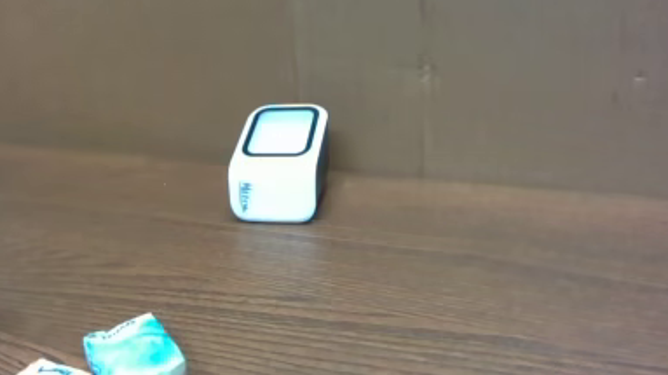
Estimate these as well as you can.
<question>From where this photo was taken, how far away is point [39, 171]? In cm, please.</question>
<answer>75.6 cm</answer>
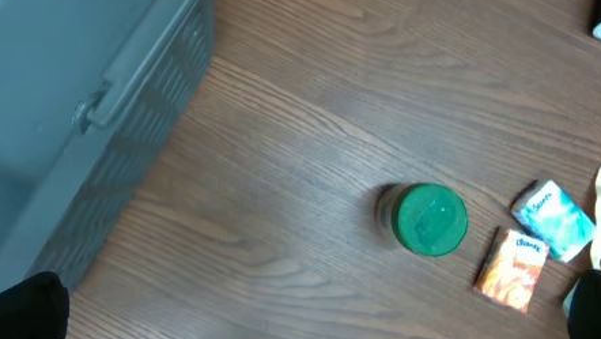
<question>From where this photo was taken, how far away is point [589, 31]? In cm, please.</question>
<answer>50.8 cm</answer>
